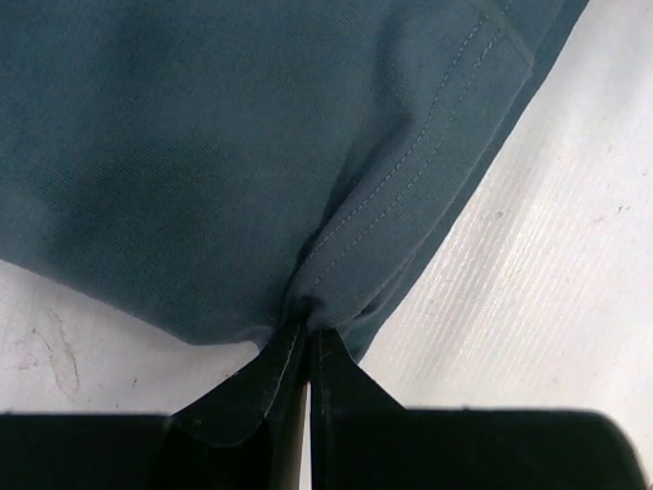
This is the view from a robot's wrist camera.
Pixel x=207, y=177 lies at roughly 0.130 meters from the camera.
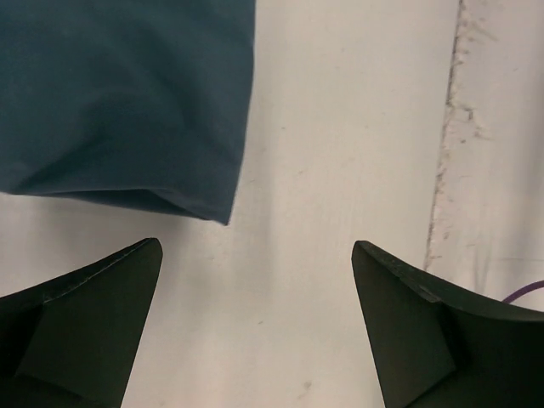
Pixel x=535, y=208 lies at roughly 0.456 meters from the camera.
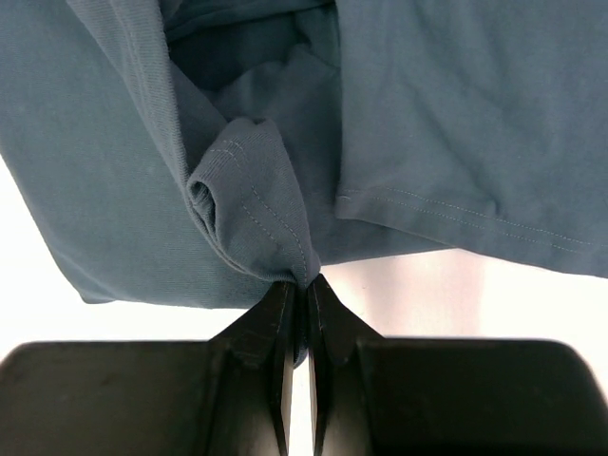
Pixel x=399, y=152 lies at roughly 0.187 meters from the camera.
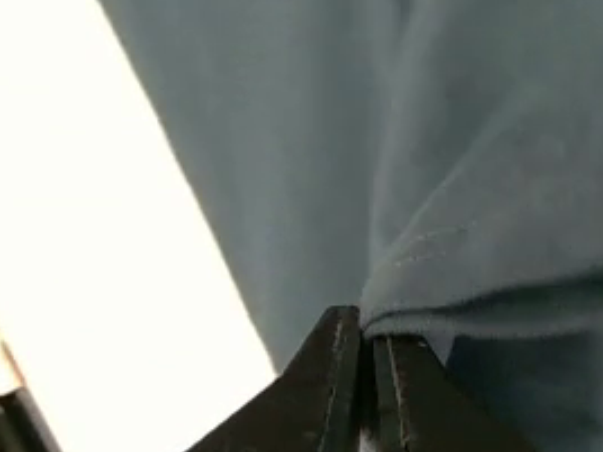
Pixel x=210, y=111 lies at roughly 0.229 meters from the camera.
